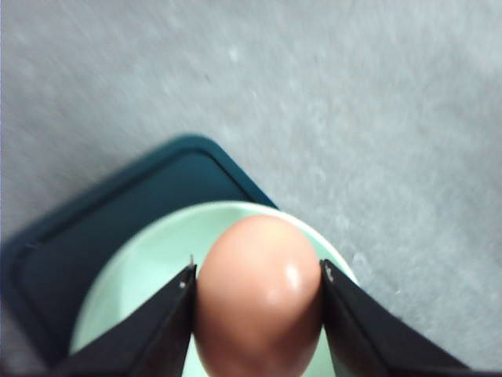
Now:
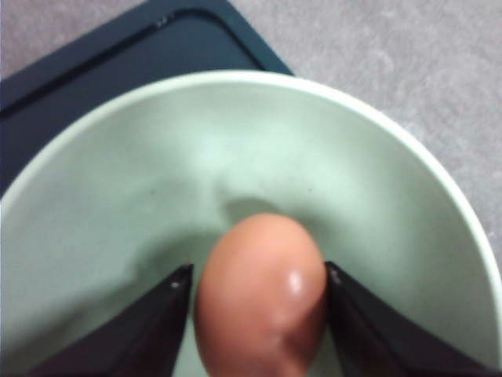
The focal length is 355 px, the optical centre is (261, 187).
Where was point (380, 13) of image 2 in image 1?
[316, 143]
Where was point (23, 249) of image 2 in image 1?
[104, 310]
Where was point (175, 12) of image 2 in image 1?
[181, 150]
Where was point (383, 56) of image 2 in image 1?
[319, 171]
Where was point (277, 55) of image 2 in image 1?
[248, 174]
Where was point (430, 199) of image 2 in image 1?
hidden
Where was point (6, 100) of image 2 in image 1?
[71, 214]
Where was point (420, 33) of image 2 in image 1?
[343, 154]
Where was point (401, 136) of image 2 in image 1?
[313, 235]
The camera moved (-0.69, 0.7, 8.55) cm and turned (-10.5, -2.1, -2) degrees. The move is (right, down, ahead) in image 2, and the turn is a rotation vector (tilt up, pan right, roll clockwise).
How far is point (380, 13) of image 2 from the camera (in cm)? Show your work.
In image 1: (316, 143)
Lens distortion: small
Corrected for the turn = (316, 143) rotated by (10.5, 2.1, 2) degrees = (335, 76)
Disparity in y = 76 - 13 = 63 px
Pixels from centre = 76 - 187 = -111 px
Depth = (focal length × move down - pixels from centre × move ahead) / disparity = (355 × 0.7 - (-111) × 8.55) / 63 = (248.5 - (-949.05)) / 63 = 1197.55 / 63 = 19.0 cm
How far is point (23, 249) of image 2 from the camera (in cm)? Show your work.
In image 1: (104, 310)
Lens distortion: small
Corrected for the turn = (104, 310) rotated by (10.5, 2.1, 2) degrees = (123, 235)
Disparity in x = 123 - 23 = 100 px
Pixels from centre = 123 - 261 = -138 px
Depth = (focal length × move right - pixels from centre × move ahead) / disparity = (355 × (-0.69) - (-138) × 8.55) / 100 = (-244.95 - (-1179.9)) / 100 = 934.95 / 100 = 9.3 cm
